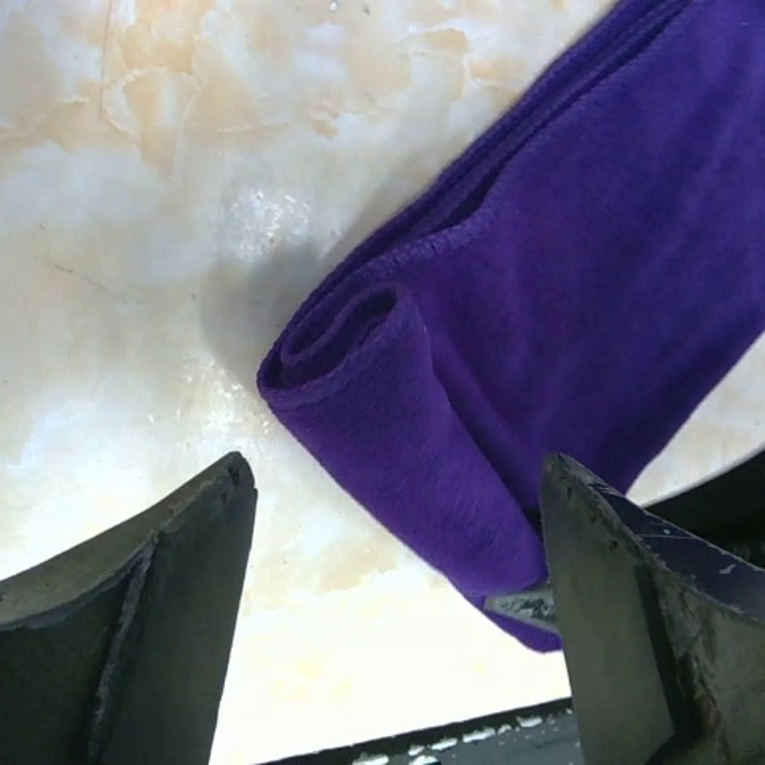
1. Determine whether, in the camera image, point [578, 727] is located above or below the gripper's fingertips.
In the camera image, point [578, 727] is below the gripper's fingertips.
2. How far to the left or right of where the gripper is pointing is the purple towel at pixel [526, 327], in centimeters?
Probably 4.4 centimetres to the right.
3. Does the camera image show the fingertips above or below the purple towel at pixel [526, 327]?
The fingertips appear below the purple towel at pixel [526, 327] in the camera image.
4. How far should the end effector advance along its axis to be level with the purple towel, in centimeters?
Something like 8.3 centimetres.
